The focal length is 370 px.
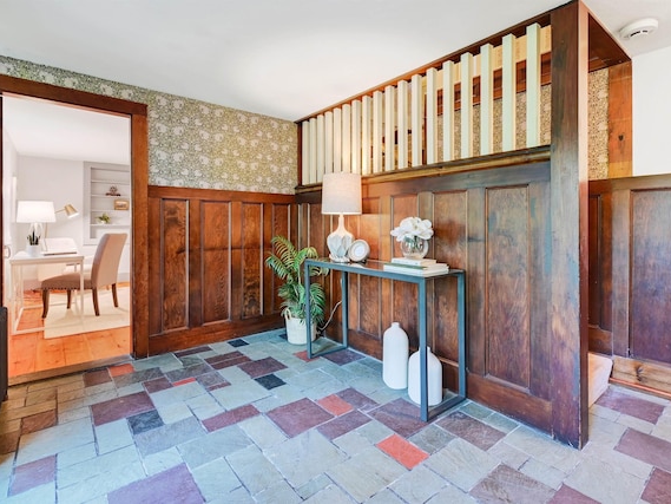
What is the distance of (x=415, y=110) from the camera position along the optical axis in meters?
2.67

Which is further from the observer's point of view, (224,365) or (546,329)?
(224,365)

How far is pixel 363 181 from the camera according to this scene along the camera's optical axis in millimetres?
3056

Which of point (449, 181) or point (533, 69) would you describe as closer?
point (533, 69)

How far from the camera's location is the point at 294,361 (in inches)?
116

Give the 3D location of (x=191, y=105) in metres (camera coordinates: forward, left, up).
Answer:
(3.23, 1.26, 1.28)

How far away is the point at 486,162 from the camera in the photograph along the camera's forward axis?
218 cm

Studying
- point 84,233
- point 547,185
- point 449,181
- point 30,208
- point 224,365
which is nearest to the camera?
point 547,185

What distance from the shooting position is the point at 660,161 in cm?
241

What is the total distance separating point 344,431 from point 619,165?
2575mm

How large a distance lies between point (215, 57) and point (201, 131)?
0.99m

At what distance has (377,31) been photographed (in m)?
2.11

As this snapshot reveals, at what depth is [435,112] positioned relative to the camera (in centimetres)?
256

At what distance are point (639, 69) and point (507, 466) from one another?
8.79 ft

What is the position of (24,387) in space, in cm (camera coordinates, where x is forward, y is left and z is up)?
(250, 212, -92)

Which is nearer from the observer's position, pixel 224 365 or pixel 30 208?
pixel 224 365

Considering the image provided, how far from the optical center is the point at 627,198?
247 cm

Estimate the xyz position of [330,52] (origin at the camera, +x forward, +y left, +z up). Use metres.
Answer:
(2.36, 0.03, 1.28)

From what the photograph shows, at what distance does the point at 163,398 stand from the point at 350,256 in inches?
63.3

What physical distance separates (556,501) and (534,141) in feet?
5.56

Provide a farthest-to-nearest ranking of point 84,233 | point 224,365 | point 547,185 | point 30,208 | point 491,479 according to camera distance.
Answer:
point 84,233
point 30,208
point 224,365
point 547,185
point 491,479

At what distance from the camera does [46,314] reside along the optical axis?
14.1ft

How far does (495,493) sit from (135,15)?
2.85 m
